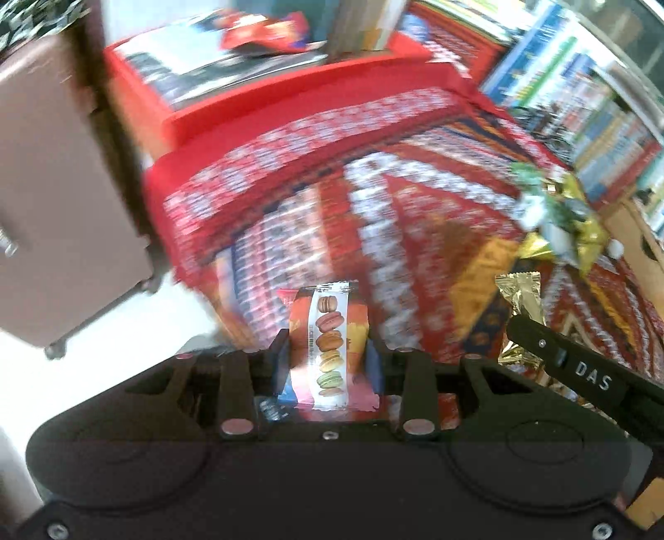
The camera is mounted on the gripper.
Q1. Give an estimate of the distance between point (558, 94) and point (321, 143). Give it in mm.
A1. 503 millimeters.

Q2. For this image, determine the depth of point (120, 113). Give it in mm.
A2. 331 millimeters.

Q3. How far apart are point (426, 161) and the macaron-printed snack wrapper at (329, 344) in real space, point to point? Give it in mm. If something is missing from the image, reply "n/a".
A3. 303 millimeters.

